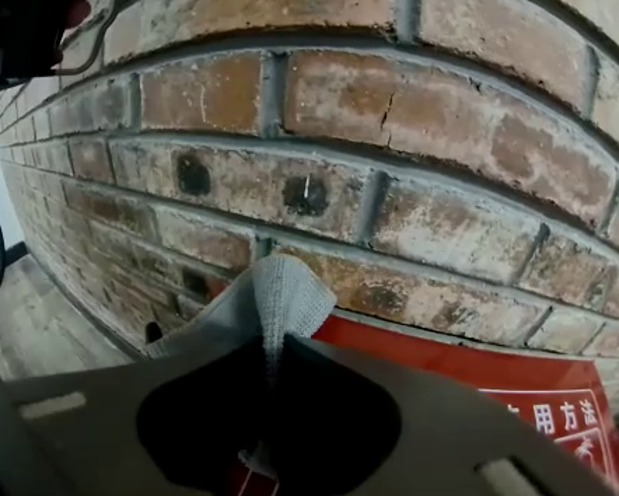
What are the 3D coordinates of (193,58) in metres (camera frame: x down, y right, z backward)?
(-0.123, -0.070, -0.093)

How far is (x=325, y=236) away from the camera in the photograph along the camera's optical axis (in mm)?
140

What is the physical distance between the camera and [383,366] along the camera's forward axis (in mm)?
73

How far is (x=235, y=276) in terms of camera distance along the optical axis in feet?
0.593

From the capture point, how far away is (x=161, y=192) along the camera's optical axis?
0.502 ft

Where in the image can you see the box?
[458,376]

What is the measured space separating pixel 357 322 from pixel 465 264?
9.2 cm

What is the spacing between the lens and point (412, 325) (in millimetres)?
162

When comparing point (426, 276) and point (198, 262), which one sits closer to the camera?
point (426, 276)

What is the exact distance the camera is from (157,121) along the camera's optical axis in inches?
4.73

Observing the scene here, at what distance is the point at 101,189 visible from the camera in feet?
0.567

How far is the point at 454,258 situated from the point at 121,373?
0.564ft

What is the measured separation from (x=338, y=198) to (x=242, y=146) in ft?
0.224

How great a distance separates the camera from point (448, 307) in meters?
0.146

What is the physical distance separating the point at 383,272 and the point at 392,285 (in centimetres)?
1.3

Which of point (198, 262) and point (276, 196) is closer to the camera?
point (276, 196)

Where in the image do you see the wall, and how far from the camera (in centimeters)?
[390,93], 9.0 centimeters

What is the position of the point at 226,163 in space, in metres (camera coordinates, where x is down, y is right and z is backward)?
(-0.057, -0.055, -0.128)

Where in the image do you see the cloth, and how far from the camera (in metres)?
[279,292], 0.101 metres
